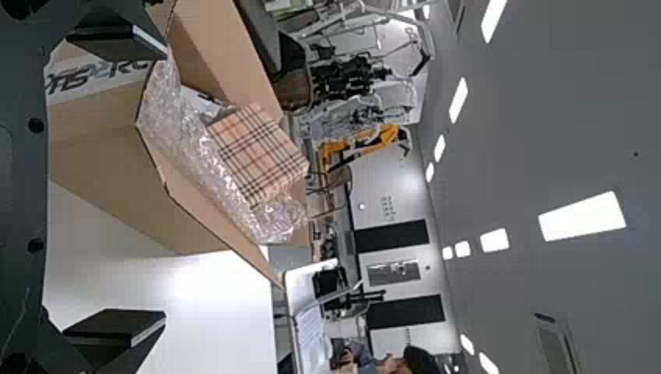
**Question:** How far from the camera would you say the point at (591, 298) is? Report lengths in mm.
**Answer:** 2887 millimetres

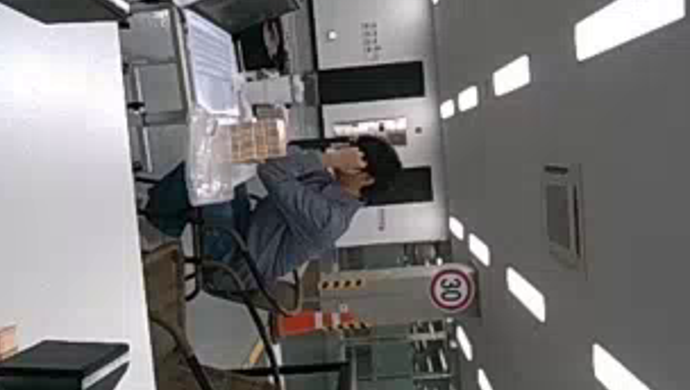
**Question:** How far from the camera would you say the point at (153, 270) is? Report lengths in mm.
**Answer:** 1548 millimetres

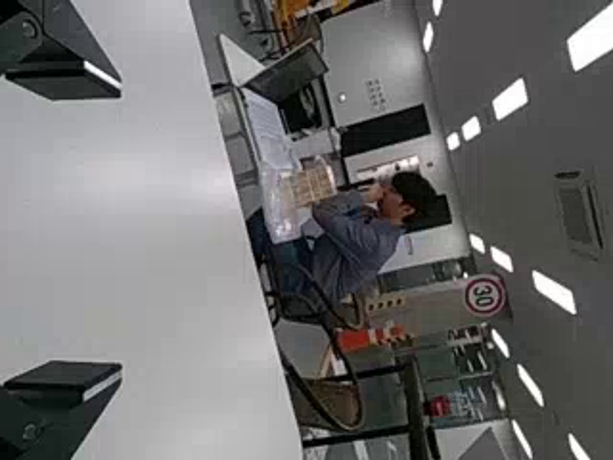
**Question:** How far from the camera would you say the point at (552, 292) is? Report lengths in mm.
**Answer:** 5005 millimetres

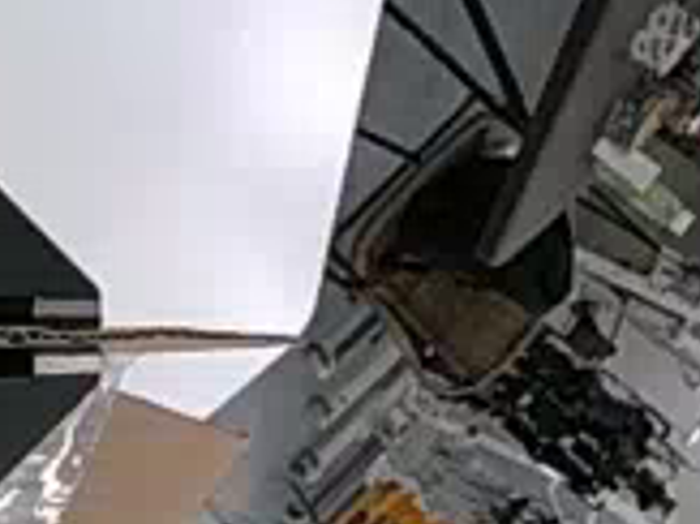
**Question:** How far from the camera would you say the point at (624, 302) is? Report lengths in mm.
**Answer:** 3662 millimetres

